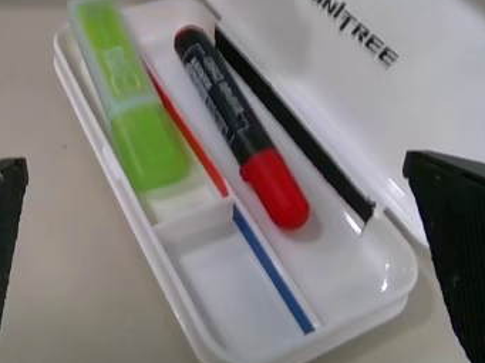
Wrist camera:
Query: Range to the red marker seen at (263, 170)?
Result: About 9.2 in.
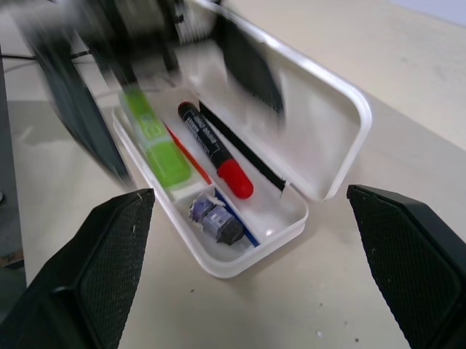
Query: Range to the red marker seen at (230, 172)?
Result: About 9.0 in.
